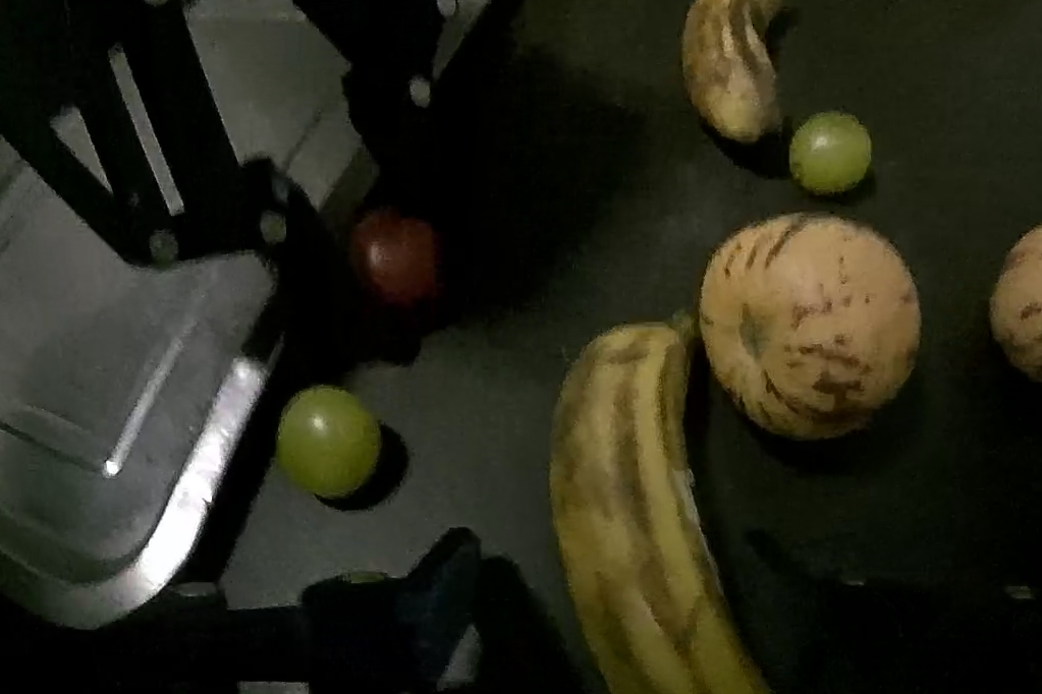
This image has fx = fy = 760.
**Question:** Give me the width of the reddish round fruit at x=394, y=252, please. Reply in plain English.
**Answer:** My estimate is 0.023 m.

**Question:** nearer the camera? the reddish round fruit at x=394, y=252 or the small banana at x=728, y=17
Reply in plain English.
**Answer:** That's the reddish round fruit.

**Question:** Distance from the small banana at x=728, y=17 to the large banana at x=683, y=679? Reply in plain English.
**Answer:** It comes to 0.210 m.

